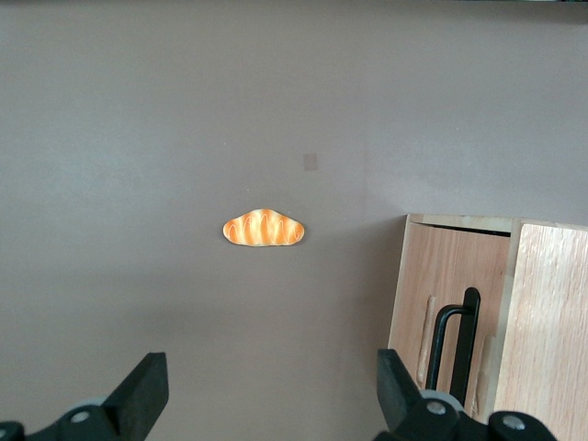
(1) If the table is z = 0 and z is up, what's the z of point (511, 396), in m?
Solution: Approx. 0.331 m
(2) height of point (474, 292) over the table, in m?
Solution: Approx. 0.268 m
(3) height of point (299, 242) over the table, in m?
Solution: Approx. 0.000 m
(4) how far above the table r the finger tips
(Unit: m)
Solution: Approx. 0.466 m
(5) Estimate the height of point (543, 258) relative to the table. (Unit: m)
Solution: Approx. 0.331 m
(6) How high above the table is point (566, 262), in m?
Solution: Approx. 0.331 m
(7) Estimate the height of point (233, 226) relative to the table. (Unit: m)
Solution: Approx. 0.031 m
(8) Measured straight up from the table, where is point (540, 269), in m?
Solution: Approx. 0.331 m
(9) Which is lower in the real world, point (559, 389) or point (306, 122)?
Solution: Point (306, 122)
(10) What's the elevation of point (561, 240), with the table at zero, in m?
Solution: Approx. 0.331 m
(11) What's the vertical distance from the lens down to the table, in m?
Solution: Approx. 0.627 m
